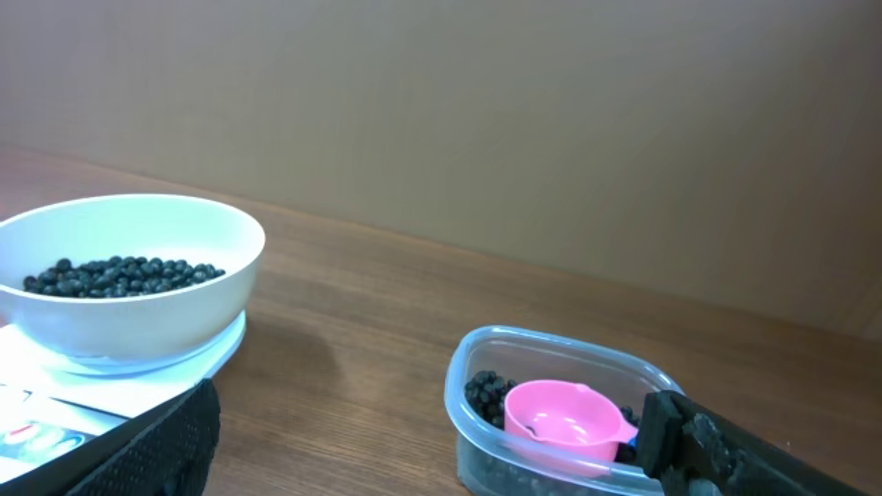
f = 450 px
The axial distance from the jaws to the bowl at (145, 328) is 14.5cm.
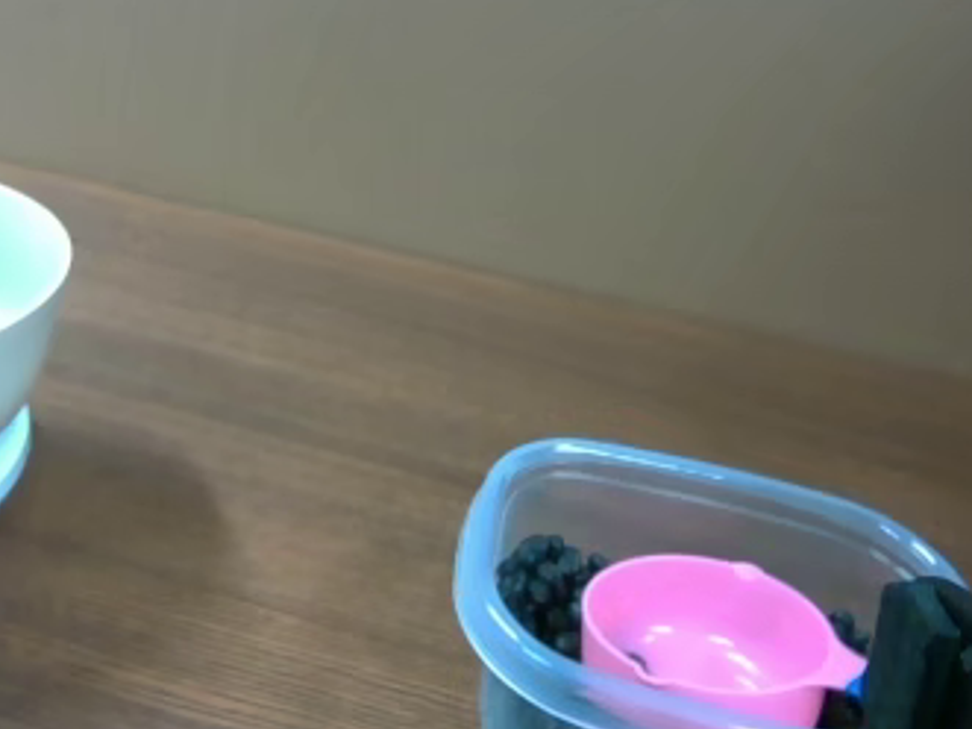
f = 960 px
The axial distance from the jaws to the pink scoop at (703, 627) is 16.4cm.
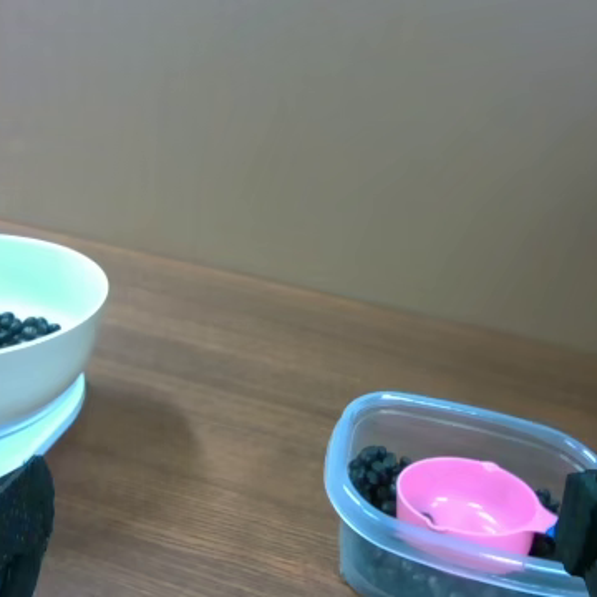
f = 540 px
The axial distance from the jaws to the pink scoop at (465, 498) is 16.5cm.
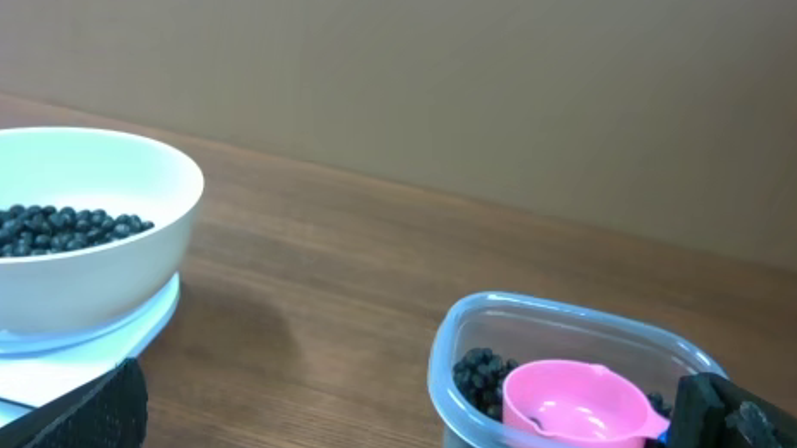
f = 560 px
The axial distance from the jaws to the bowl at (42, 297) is 14.3cm.
